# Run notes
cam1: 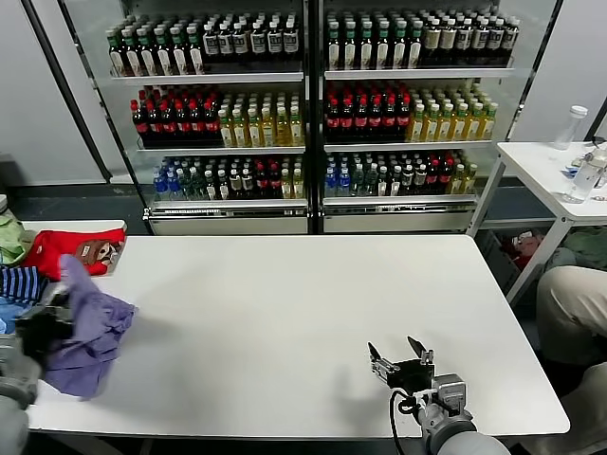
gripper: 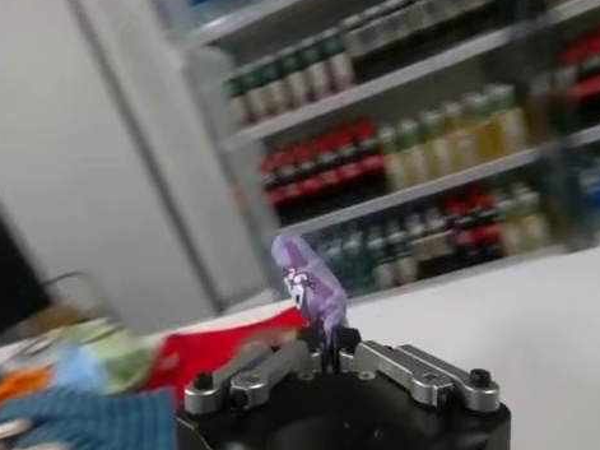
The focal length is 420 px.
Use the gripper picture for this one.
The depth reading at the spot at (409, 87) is 1.60 m.
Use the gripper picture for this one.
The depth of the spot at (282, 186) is 1.48 m.
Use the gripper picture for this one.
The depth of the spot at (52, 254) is 2.46 m.
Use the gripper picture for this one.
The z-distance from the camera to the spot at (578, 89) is 1.24 m.
